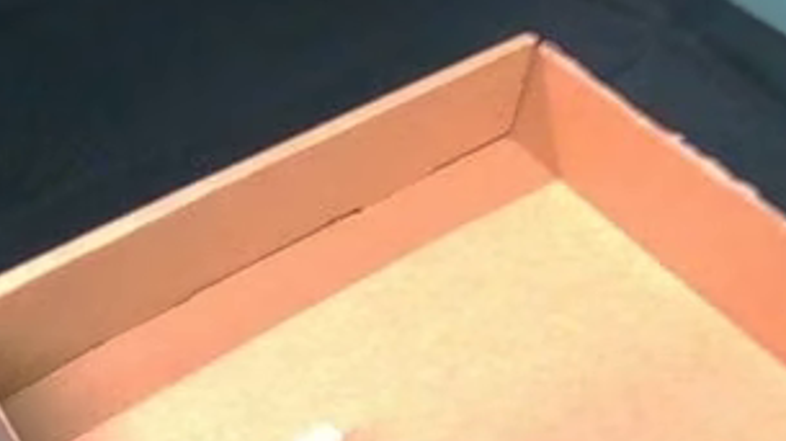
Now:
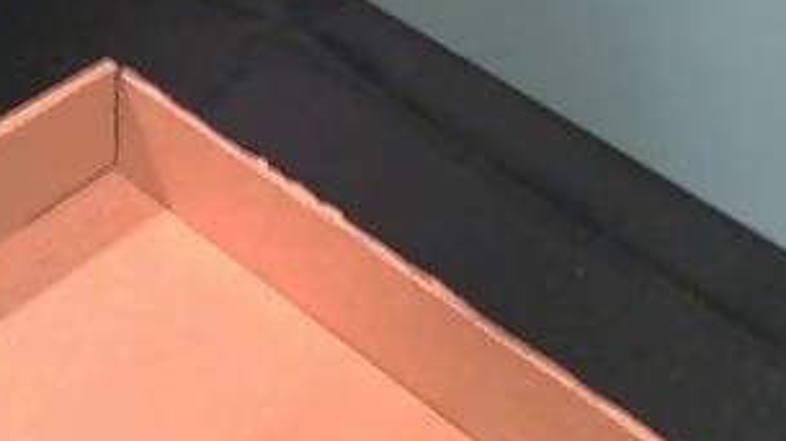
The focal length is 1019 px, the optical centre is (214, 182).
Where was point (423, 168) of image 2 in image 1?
out of view
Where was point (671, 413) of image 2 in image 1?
out of view
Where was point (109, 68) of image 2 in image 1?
[528, 40]
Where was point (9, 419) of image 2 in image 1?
[419, 334]
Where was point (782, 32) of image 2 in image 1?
out of view
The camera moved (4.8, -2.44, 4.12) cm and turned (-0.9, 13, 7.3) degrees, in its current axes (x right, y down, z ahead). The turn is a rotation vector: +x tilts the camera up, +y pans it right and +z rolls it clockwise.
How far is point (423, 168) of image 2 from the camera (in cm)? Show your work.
Match in image 1: out of view, so can't triangulate
Depth by eye ≈ 33.4 cm
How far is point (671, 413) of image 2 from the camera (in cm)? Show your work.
Match in image 1: out of view, so can't triangulate
Depth by eye ≈ 27.9 cm
